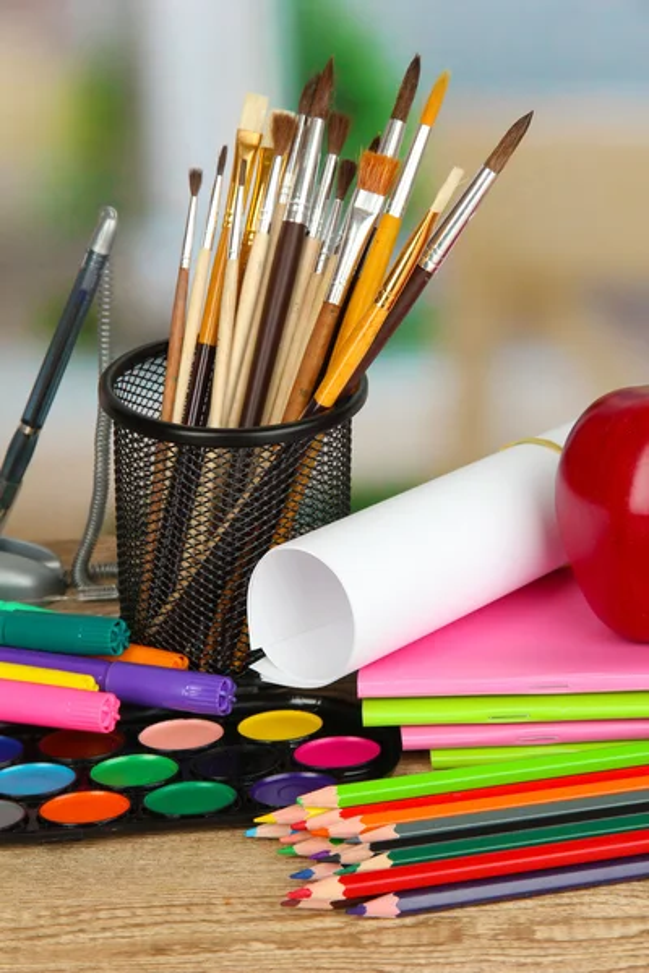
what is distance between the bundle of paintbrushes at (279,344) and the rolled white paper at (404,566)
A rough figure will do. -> 10 cm
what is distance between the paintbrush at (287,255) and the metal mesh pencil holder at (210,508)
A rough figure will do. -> 9 cm
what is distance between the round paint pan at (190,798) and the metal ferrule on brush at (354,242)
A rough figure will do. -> 19 cm
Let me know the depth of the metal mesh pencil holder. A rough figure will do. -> 75 cm
